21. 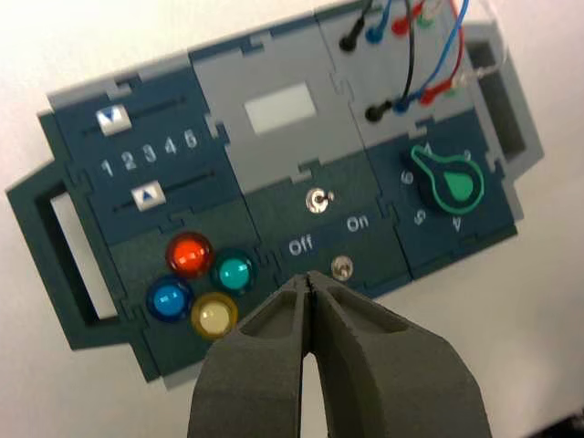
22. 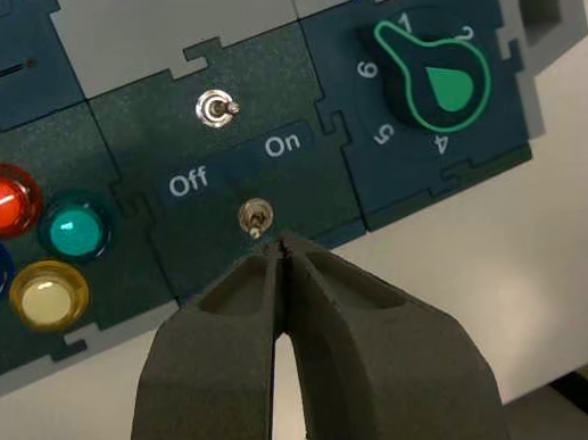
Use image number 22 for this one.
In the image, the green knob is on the right.
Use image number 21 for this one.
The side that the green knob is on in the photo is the right.
